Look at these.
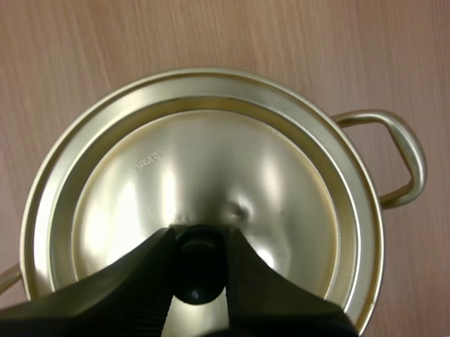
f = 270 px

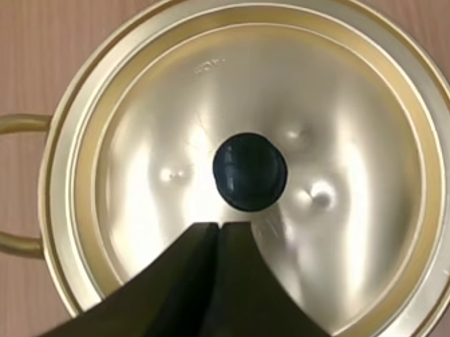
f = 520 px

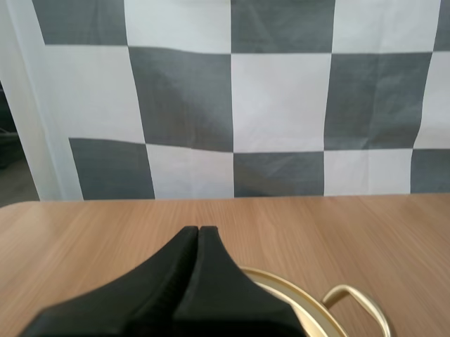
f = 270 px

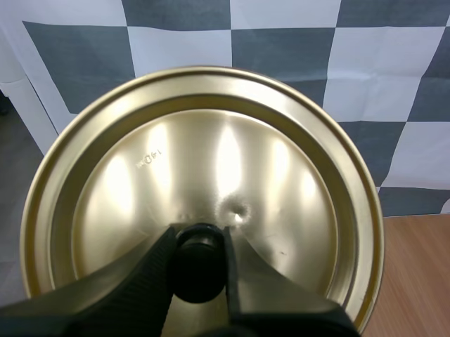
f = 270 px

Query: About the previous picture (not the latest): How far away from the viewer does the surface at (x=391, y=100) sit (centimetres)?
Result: about 44.5 centimeters
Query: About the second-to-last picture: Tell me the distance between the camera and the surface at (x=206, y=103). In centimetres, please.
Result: about 43.8 centimeters
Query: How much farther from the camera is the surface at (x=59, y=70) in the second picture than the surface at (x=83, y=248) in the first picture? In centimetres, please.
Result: 15.8 centimeters
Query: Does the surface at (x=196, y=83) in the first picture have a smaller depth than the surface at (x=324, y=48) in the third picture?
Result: yes
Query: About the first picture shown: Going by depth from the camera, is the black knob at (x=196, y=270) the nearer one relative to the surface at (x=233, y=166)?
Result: yes
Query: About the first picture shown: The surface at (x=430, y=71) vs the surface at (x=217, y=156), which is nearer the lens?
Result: the surface at (x=217, y=156)
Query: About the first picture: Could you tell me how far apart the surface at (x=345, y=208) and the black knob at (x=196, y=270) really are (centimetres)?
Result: about 8.2 centimeters
